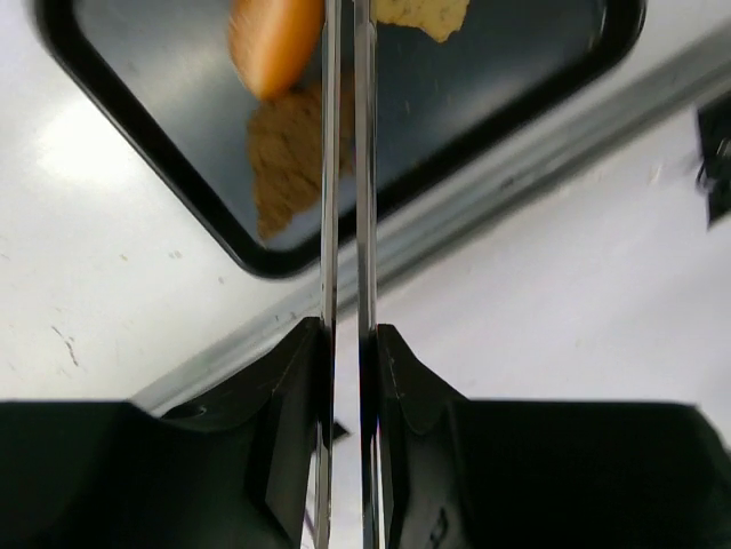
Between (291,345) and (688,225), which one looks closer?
(291,345)

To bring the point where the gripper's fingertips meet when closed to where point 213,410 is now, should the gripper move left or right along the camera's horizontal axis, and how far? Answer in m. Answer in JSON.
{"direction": "left", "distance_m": 0.019}

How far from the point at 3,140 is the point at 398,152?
0.872ft

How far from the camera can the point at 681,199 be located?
403 mm

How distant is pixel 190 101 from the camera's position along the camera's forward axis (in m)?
0.30

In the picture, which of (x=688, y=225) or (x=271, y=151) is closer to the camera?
(x=271, y=151)

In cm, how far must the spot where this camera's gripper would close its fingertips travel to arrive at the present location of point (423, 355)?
29.5

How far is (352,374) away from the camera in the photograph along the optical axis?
41.8 cm

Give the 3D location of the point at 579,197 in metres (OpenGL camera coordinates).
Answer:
(0.183, 0.070, -0.381)

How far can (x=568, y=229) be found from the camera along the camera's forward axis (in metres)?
0.40

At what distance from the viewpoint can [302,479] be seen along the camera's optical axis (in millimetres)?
117

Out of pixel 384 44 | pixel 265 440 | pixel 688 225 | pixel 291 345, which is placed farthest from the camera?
pixel 688 225

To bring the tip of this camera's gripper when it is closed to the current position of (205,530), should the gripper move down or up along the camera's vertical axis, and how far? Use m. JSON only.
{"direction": "down", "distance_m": 0.017}

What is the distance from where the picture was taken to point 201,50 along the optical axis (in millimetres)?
287

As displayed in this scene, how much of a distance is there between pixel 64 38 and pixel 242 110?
10.7 centimetres

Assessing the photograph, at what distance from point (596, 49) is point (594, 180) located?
3.98 inches

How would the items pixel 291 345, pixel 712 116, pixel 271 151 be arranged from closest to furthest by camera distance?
pixel 291 345 → pixel 271 151 → pixel 712 116

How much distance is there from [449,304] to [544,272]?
0.09 metres

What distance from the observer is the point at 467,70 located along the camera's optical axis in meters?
0.32

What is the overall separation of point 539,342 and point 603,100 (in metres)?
0.23

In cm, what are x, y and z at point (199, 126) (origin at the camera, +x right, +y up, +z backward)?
(-11.4, 10.5, -30.7)

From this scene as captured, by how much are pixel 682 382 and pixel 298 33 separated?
22.15 inches

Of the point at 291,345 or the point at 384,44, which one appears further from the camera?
the point at 384,44

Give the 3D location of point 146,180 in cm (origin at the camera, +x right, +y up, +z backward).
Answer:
(-15.6, 7.0, -31.7)

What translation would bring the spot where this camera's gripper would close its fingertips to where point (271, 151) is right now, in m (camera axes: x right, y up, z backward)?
(-0.050, 0.093, -0.118)

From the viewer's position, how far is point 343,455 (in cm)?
47.5

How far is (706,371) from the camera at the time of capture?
1.727ft
